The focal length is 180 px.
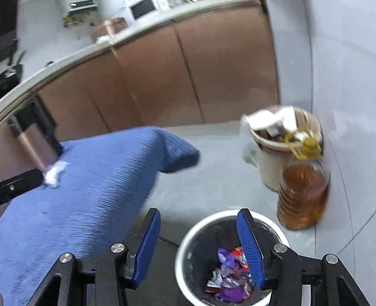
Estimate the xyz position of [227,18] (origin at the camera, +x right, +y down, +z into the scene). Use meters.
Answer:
(0.171, -0.638, 0.672)

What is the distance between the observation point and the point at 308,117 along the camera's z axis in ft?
1.94

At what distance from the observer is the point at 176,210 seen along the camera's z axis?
0.79 metres

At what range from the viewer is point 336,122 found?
367mm

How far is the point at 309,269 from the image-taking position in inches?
2.17

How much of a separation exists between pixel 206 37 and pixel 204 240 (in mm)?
870

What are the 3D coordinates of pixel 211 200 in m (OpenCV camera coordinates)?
(0.102, 0.208, 0.786)

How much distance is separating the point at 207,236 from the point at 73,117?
32.93 inches

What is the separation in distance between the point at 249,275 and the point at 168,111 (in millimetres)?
1018

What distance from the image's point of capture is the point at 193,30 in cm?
77.2

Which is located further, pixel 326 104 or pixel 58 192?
pixel 326 104

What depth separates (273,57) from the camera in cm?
72.5

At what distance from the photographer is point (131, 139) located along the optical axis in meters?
0.41

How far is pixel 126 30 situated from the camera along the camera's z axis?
857mm

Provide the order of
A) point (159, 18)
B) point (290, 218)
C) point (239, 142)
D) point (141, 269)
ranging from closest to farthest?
point (141, 269), point (290, 218), point (159, 18), point (239, 142)

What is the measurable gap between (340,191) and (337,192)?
2.5 centimetres

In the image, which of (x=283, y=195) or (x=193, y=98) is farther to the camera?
(x=193, y=98)

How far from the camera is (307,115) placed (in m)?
0.60

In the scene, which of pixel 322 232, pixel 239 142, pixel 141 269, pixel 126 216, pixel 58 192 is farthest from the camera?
pixel 239 142

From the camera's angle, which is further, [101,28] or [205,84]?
[101,28]

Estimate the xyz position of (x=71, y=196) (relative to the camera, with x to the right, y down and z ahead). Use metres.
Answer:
(-0.244, 0.084, 0.316)

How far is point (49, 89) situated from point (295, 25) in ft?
3.49

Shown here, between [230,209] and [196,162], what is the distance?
0.35 metres
